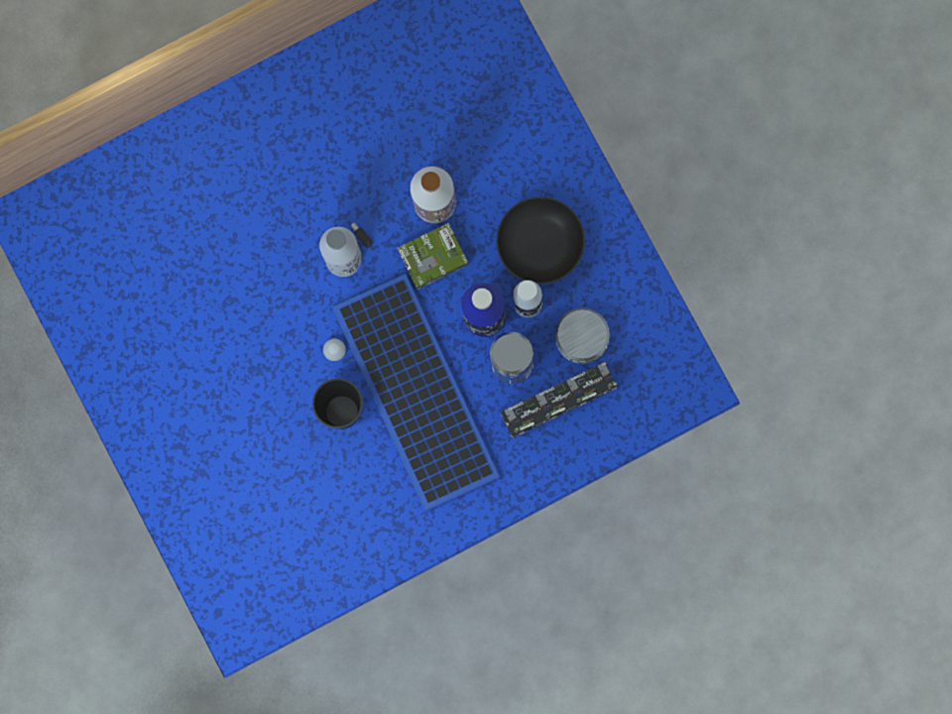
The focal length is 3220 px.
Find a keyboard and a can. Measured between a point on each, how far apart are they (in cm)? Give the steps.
Keyboard: pixel (416, 392), depth ≈ 508.6 cm
Can: pixel (582, 335), depth ≈ 507.0 cm
Difference in the image plane ≈ 27.7 cm
Depth difference = 508.6 - 507.0 = 1.6 cm
Straight-line distance = √(difference in the image plane² + depth difference²) = √(27.7² + 1.6²) = 27.7 cm
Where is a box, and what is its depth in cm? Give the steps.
Pixel: (558, 400)
Edges: (506, 425), (611, 374)
Apparent span = √((611 - 506)² + (425 - 374)²) = 117 px
Physical span ≈ 18.3 cm
Distance = focal length × physical span / apparent span = 3220 × 18.3 / 117 = 503.6 cm
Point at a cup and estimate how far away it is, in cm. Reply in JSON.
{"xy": [337, 404], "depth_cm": 509.7}
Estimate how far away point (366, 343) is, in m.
5.099
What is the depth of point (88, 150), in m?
5.164
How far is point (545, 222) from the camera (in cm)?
512.9
